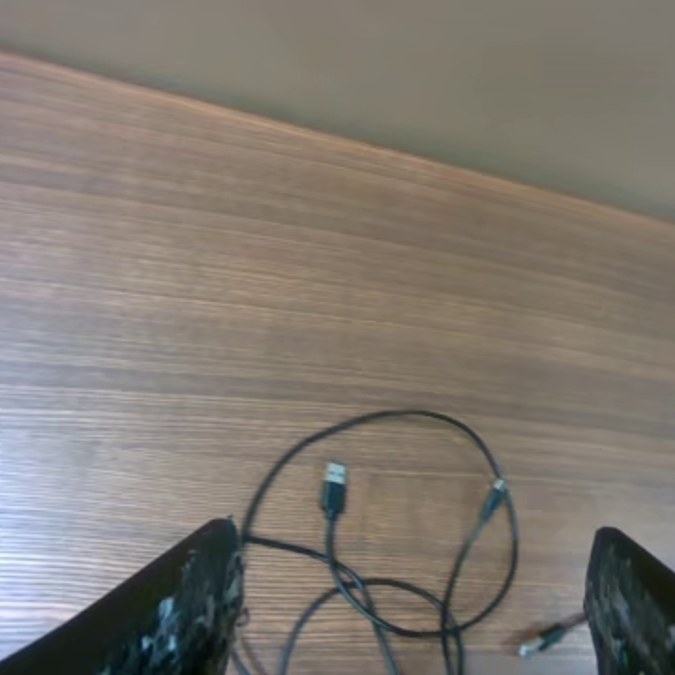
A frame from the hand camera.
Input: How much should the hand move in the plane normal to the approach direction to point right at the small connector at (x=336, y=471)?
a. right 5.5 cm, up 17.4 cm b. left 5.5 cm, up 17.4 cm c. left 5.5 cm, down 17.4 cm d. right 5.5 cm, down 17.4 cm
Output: c.
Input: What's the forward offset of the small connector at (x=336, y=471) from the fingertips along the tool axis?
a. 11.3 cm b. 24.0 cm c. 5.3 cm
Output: b.
